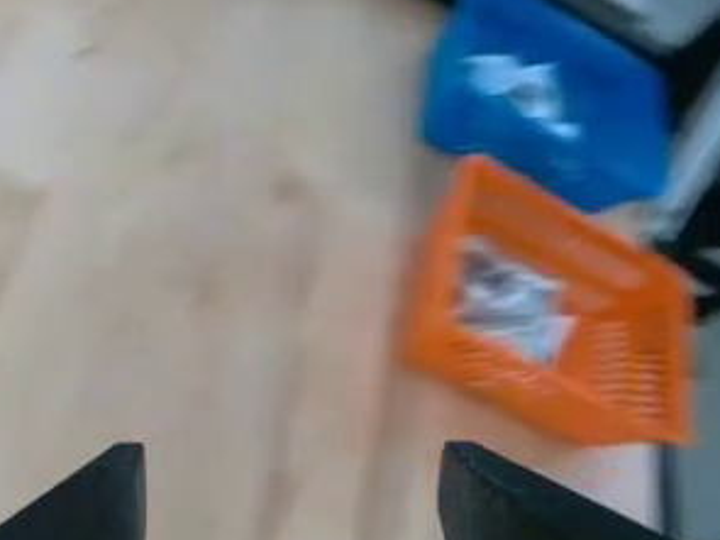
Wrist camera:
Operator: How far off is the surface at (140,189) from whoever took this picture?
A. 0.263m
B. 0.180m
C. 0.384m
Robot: C
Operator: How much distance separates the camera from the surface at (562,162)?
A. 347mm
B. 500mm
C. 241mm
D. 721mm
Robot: B
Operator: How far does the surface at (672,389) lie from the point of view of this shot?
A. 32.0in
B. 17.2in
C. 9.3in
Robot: B
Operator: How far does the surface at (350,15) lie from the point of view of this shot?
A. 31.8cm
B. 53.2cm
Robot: B
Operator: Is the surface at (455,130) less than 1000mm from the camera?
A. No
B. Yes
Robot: B
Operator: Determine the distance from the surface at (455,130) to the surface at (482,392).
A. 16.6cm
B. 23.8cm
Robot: A
